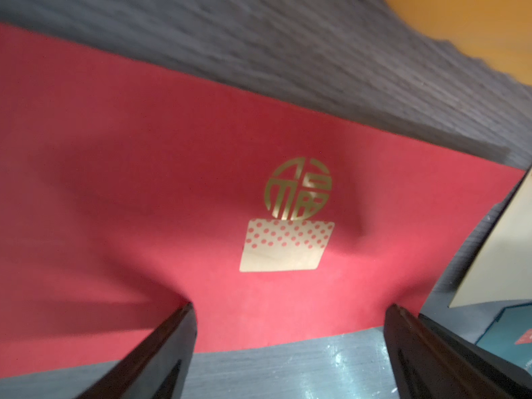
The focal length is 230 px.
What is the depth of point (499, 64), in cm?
8.5
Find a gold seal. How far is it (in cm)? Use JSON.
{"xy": [290, 175], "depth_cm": 7.5}
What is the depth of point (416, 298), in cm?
13.7
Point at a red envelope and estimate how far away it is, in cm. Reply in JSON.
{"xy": [122, 160], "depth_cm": 6.0}
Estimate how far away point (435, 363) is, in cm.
6.7
